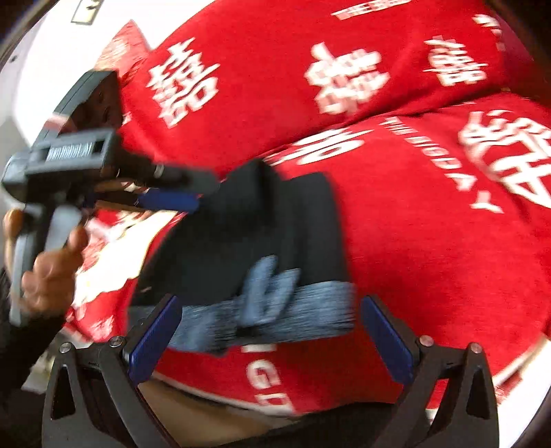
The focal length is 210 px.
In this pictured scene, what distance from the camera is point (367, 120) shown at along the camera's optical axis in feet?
1.31

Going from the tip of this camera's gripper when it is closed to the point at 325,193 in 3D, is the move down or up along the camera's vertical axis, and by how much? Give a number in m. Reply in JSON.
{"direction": "up", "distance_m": 0.079}

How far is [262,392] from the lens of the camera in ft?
0.56

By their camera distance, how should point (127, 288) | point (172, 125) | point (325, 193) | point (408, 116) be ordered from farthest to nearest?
point (172, 125) → point (127, 288) → point (408, 116) → point (325, 193)

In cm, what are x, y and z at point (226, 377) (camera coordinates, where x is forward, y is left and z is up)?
(19.9, 5.1, -16.4)

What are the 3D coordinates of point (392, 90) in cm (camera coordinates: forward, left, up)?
(33.5, -27.4, 32.5)

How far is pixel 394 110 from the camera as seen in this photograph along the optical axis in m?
0.37

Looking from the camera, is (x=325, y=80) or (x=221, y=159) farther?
(x=221, y=159)

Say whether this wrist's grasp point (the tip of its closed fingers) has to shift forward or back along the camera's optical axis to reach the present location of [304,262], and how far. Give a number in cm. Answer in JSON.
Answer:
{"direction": "forward", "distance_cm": 3.3}

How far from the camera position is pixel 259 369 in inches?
7.17

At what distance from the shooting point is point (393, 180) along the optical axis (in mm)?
229

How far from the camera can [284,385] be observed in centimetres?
16.2

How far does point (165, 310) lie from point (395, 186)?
25.9 cm

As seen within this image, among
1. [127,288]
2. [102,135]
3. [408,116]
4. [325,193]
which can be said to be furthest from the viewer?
[127,288]

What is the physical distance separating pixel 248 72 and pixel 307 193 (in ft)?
1.35

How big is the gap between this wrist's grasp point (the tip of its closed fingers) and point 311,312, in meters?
0.03

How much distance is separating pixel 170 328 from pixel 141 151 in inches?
30.32

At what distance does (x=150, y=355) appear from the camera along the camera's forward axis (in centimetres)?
7.0

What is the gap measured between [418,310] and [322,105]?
18.13 inches

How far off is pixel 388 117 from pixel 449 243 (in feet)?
1.21

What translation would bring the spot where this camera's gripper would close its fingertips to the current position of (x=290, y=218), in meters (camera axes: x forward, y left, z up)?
(0.057, -0.016, 0.051)

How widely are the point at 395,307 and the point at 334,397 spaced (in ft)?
0.30

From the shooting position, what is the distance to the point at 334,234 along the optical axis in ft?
0.60

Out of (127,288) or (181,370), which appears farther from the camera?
(127,288)

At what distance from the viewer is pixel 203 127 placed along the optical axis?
1.670 feet

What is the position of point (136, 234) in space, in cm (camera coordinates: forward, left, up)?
(69.5, 51.7, 0.1)

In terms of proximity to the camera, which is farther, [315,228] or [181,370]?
[181,370]
